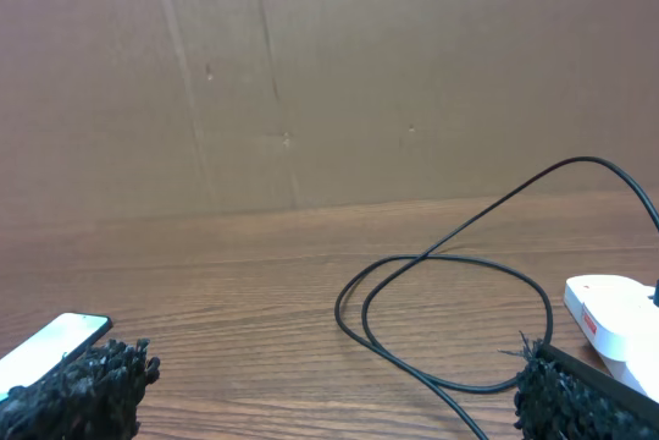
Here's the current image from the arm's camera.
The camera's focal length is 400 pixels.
Can you tell me which way the gripper should slide sideways to line up with the phone? Answer in JSON.
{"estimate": "left"}
do the fingertips undershoot the phone when the gripper goes 53 cm forward? Answer in JSON.
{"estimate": false}
